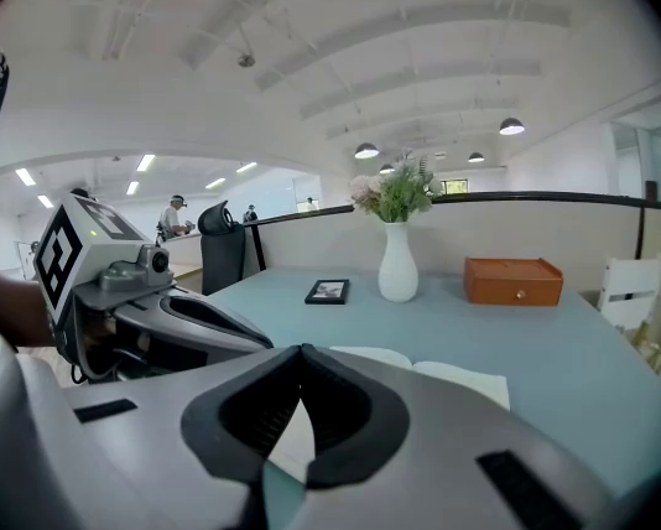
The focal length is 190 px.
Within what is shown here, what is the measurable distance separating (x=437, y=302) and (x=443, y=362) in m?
0.205

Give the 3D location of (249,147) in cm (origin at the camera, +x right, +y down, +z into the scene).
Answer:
(-136.5, -204.6, 271.5)

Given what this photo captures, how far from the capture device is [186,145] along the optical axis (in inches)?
69.60

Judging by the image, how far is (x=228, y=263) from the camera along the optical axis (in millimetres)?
861

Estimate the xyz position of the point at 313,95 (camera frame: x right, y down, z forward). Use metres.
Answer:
(-0.235, -3.501, 3.051)

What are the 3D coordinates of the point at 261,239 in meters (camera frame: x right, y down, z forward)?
(-0.361, -0.133, 0.939)

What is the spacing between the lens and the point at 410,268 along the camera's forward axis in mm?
451

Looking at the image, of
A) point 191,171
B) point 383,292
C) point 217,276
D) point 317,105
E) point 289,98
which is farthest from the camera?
point 191,171

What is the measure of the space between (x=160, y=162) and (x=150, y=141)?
2478 mm

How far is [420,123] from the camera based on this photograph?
4.164 meters

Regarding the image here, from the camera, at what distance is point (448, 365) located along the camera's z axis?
0.859 ft

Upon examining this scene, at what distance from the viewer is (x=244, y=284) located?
73.2 cm

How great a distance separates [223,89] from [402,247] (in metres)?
3.610

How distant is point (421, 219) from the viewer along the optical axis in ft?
1.991

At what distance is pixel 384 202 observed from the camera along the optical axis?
0.406m

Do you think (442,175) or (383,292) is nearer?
(383,292)

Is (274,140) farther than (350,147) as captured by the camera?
No

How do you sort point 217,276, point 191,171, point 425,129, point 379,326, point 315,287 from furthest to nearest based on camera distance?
point 425,129
point 191,171
point 217,276
point 315,287
point 379,326

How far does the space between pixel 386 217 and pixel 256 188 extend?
5.737 m

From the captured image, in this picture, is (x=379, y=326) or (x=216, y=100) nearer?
(x=379, y=326)

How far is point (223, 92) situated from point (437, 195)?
11.716 ft

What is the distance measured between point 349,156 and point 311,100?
8.443 ft

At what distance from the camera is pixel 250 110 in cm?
252.5
